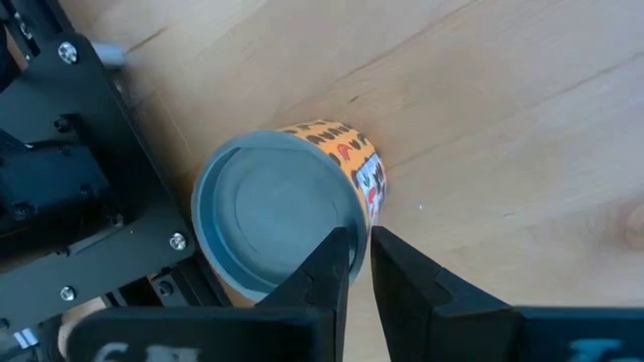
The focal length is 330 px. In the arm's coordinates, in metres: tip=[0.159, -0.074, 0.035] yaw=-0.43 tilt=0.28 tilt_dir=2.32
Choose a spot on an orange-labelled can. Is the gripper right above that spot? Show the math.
Orange-labelled can: pixel (276, 210)
Spot straight below the gripper: (366, 215)
Offset right in the image ≈ -0.031 m
Offset up in the image ≈ 0.006 m
Image right, in the arm's axes = (cos(yaw), sin(yaw)) = (cos(-0.43), sin(-0.43)) = (0.909, -0.417)
Image up, in the arm's axes = (-sin(yaw), cos(yaw)) = (0.417, 0.909)
Move = offset right × image right + offset up × image up = -0.031 × (0.909, -0.417) + 0.006 × (0.417, 0.909) = (-0.026, 0.018) m
Target = tip + move = (0.159, -0.074) + (-0.026, 0.018) = (0.133, -0.056) m
Length of the move = √((-0.026)² + 0.018²) = 0.032 m
Lined up (within 0.02 m)? 0.032 ≥ 0.02, so no
